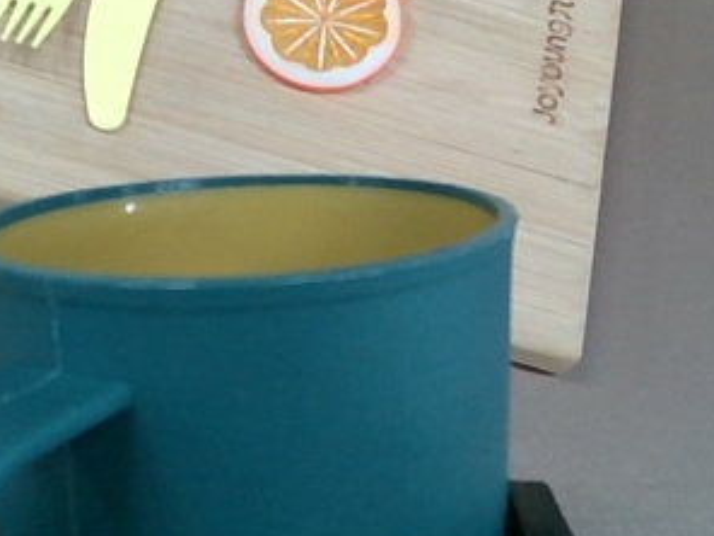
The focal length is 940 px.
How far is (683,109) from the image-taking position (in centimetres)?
36.8

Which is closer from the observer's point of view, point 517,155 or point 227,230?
point 227,230

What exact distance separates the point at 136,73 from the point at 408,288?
0.229 metres

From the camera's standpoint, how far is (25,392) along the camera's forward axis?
0.099 meters

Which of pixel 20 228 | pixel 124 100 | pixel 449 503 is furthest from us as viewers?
pixel 124 100

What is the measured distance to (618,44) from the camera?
37.4cm

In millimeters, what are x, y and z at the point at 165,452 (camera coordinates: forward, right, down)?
(103, -21, 20)

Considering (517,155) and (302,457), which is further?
(517,155)

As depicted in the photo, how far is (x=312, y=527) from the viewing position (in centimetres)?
10.8

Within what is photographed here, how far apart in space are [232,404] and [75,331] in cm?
1.9

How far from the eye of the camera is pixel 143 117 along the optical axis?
0.305m

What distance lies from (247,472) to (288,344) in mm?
15

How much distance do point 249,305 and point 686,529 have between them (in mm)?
247

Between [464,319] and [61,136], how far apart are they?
218mm

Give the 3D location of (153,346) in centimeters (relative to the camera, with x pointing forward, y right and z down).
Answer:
(9.9, -2.2, 0.8)

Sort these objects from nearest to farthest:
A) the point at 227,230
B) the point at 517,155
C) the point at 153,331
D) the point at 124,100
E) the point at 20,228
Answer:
the point at 153,331 < the point at 20,228 < the point at 227,230 < the point at 124,100 < the point at 517,155

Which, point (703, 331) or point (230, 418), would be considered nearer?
point (230, 418)

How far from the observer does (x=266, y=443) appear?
104 mm

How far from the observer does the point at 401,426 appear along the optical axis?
110 millimetres

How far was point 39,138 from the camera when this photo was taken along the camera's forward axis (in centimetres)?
29.5

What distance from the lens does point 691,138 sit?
0.363 metres

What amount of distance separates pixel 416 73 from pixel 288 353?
0.245 m

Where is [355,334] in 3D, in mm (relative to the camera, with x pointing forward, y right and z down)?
(104, 0, 7)
